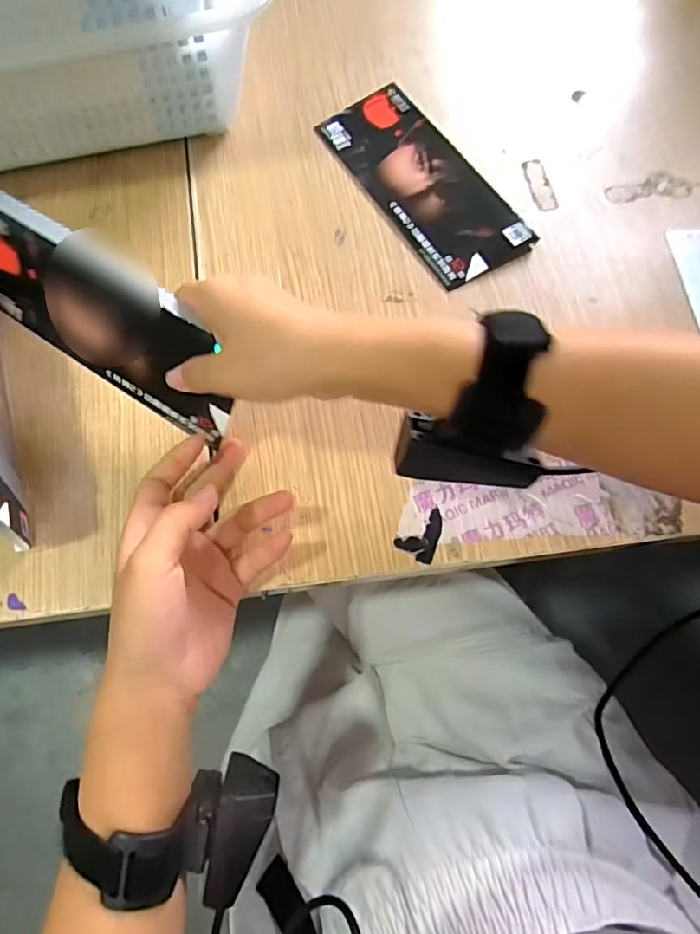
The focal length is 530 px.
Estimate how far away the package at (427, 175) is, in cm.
40.9
